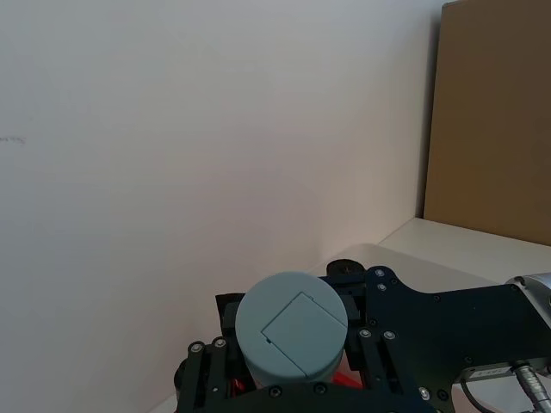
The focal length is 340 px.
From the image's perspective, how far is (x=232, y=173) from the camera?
44.8 centimetres

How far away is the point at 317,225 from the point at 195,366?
47.1cm

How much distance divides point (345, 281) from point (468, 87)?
2.444 feet

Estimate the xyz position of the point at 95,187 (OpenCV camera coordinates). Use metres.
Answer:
(-0.177, -0.014, 0.330)

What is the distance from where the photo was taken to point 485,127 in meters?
0.759

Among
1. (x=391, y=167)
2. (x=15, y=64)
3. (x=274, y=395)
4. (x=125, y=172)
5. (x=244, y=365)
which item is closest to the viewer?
(x=274, y=395)

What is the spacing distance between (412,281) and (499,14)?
0.589 m

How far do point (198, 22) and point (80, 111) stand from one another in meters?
0.162

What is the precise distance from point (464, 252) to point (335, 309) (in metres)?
0.701

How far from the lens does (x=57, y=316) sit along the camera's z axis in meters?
0.325

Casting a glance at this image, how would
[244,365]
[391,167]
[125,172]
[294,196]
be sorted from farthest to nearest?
[391,167] > [294,196] > [125,172] > [244,365]

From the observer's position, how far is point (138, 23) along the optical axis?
1.078ft

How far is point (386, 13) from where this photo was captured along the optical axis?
632mm

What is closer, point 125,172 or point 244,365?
point 244,365

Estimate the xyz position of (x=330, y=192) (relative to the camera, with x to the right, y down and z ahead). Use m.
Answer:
(0.096, -0.017, 0.617)

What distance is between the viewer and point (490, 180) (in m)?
0.780

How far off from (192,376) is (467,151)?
835 millimetres

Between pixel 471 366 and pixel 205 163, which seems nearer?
pixel 471 366

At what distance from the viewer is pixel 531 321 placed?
18.4 centimetres

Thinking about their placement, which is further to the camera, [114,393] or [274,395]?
[114,393]

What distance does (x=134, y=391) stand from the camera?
40.3 cm

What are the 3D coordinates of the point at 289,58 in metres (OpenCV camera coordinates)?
(0.018, -0.204, 0.480)

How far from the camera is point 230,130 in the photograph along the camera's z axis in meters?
0.432
